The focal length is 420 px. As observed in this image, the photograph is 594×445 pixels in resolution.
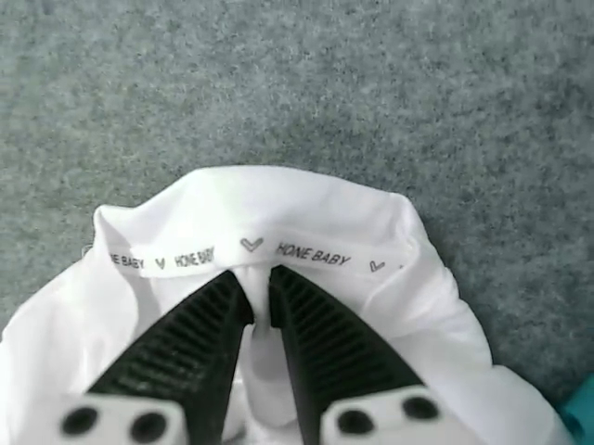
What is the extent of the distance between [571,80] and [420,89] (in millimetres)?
48

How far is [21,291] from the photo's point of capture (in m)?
0.172

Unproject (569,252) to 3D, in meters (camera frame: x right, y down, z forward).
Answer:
(0.092, 0.012, 0.140)

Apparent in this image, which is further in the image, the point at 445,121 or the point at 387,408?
the point at 445,121

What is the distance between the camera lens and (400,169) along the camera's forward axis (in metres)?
0.148

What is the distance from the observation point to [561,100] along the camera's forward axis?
0.457 ft

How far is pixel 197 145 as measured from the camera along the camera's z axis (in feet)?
0.525

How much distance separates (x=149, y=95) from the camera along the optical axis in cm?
16.3

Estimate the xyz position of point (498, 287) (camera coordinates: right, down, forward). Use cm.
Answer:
(7.0, 2.4, 14.3)

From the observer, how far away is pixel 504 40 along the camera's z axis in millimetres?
142

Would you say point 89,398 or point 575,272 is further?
point 575,272

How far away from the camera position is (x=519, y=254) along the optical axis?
0.142 metres

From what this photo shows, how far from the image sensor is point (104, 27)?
16.6 cm

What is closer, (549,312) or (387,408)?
(387,408)

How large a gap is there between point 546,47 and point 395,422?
131 mm

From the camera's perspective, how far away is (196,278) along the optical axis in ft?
0.453

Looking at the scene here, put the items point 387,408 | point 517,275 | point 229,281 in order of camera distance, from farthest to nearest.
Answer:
point 517,275, point 229,281, point 387,408

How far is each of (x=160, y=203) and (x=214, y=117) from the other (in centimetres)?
4.1

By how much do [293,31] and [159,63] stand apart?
53mm

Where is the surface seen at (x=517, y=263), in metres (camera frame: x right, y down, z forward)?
(0.076, 0.016, 0.142)

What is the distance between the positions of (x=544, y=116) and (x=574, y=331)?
72 mm

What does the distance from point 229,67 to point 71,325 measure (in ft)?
0.352

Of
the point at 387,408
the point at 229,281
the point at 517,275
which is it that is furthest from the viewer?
the point at 517,275
